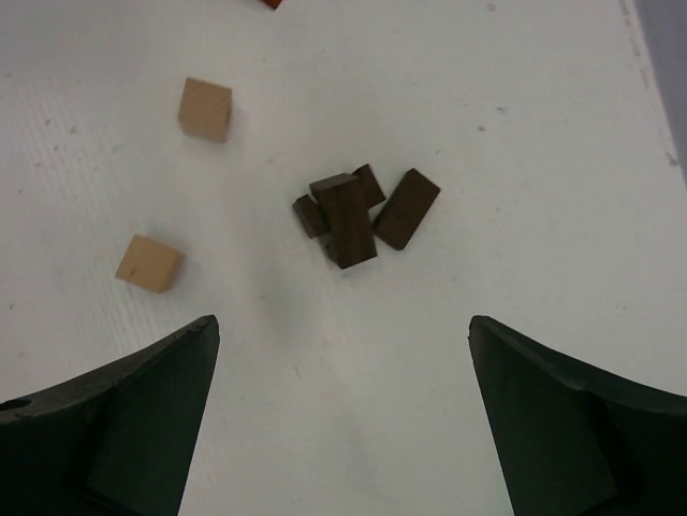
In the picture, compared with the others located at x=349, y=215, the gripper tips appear lower.
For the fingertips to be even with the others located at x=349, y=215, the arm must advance 129mm.
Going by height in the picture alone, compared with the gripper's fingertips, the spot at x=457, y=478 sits lower.
